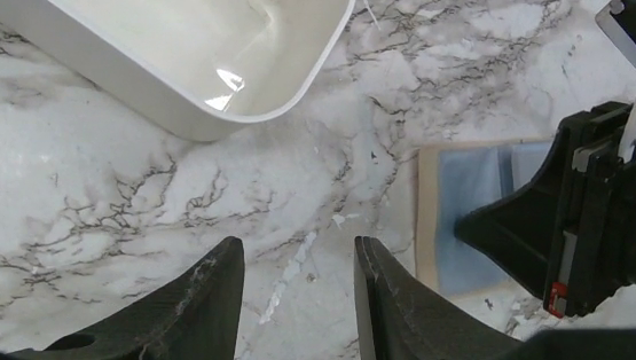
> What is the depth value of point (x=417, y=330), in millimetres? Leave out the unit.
77
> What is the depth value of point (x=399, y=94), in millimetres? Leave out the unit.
322
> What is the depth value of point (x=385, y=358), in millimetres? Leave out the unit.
83
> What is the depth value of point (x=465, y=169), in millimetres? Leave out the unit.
339
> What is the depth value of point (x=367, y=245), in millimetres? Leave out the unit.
132
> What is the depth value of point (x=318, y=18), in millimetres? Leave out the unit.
248
